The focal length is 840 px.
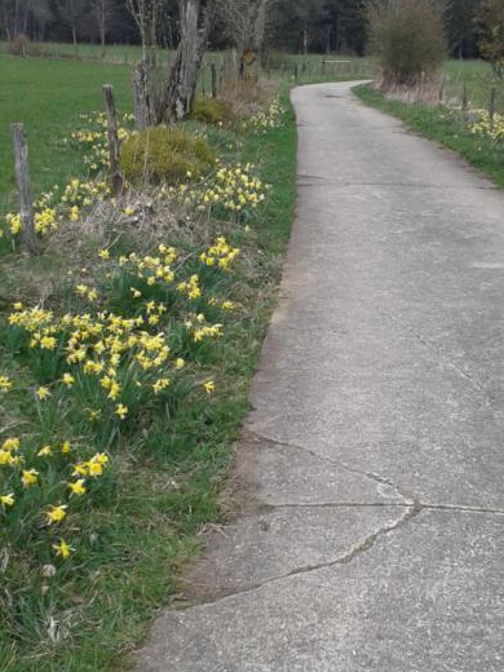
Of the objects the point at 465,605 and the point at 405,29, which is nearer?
the point at 465,605

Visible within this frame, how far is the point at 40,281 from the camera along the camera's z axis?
5989mm

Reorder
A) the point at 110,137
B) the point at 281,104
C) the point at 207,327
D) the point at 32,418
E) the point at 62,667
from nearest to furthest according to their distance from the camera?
the point at 62,667 < the point at 32,418 < the point at 207,327 < the point at 110,137 < the point at 281,104

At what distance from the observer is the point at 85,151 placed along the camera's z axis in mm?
13782

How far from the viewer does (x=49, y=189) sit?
10.2m

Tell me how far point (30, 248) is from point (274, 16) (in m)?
35.6

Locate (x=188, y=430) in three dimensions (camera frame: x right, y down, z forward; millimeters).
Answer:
(-329, 488, 4295)

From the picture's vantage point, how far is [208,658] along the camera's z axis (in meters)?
2.71

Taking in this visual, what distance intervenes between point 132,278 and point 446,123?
53.5ft

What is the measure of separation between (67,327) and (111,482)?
5.18 ft

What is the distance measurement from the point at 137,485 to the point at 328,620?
122 cm

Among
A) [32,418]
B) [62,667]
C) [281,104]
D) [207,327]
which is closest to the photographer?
[62,667]

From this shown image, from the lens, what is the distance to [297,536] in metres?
3.40

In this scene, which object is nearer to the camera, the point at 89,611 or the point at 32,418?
the point at 89,611

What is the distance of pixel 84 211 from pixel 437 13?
93.6ft

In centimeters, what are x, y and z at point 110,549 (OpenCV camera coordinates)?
(-55, 84, 327)

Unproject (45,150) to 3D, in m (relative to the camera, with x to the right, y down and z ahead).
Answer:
(-3.66, -3.29, 14.76)

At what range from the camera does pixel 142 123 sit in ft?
38.2

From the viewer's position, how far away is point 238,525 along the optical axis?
352 centimetres

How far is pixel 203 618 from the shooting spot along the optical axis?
293cm

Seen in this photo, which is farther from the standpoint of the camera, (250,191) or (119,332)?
(250,191)

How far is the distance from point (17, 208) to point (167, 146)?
1.91 meters

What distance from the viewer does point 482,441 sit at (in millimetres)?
4218
